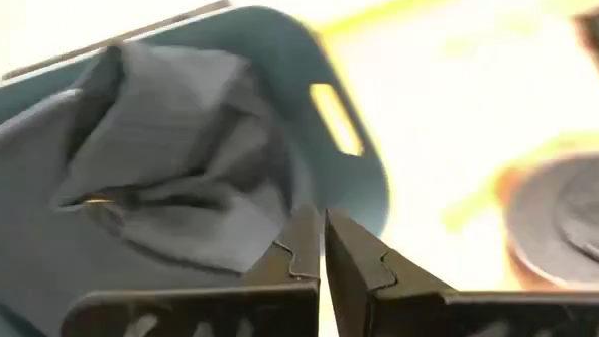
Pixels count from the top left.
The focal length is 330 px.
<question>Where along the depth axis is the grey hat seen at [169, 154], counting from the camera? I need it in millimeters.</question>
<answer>197mm</answer>
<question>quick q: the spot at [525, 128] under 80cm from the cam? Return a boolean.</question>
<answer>true</answer>
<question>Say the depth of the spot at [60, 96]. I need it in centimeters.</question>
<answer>16.6cm</answer>
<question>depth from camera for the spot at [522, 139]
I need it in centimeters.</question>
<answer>41.7cm</answer>
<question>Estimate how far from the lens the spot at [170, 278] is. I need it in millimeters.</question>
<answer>220mm</answer>
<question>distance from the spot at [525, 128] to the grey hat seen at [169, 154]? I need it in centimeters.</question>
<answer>43.9cm</answer>
